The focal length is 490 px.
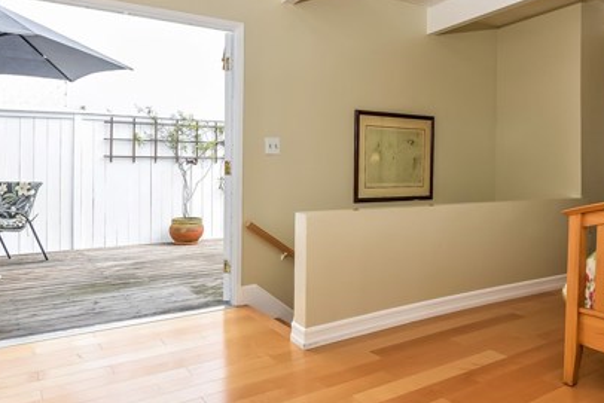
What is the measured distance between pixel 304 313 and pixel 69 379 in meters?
1.15

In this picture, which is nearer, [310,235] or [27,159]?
[310,235]

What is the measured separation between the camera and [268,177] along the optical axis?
134 inches

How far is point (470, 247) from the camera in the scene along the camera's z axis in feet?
11.0

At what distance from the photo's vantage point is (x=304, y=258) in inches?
106

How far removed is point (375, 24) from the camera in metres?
3.82

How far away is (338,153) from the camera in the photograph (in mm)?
3717

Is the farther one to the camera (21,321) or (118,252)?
(118,252)

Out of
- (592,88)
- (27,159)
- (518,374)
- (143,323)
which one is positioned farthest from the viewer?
(27,159)

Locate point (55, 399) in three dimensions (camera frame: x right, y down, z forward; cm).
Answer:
(-101, 81, 212)

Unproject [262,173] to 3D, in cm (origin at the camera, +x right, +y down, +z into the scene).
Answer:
(-27, -20, 338)

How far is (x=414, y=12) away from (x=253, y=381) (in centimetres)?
321

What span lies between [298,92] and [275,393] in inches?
82.2

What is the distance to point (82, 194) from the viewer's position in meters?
5.76

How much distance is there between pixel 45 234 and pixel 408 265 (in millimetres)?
4347

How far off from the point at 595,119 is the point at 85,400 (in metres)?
4.15

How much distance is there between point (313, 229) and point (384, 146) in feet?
5.02

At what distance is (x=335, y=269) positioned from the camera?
2803mm

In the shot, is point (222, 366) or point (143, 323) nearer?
point (222, 366)

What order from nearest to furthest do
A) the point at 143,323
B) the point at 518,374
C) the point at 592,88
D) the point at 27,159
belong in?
the point at 518,374, the point at 143,323, the point at 592,88, the point at 27,159

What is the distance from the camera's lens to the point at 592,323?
2.12 meters

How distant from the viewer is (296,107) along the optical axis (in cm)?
349

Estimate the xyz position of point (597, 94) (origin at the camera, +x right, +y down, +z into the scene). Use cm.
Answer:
(251, -91, 399)
